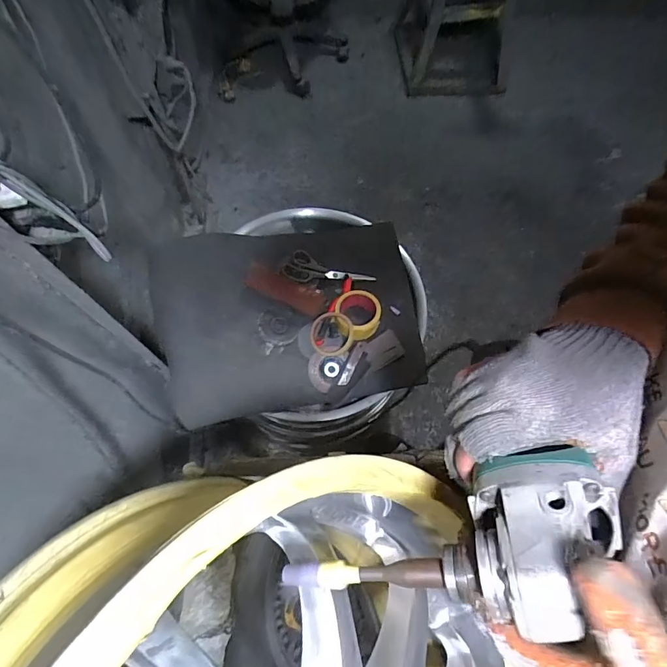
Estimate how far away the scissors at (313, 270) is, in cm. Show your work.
Edges: (293, 252), (372, 282)
Actual size across the view ~ 18.2 cm
Size in the image = sqrt((372 - 293)**2 + (282 - 252)**2) = 85 px
Focal length ~ 420 px
Depth = focal length * actual size / size in the image = 420 * 18.2 / 85 = 89.9 cm
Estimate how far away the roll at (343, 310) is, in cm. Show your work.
Edges: (344, 292), (374, 334)
Actual size across the view ~ 10.5 cm
Size in the image = sqrt((374 - 344)**2 + (334 - 292)**2) = 52 px
Depth = focal length * actual size / size in the image = 420 * 10.5 / 52 = 84.8 cm
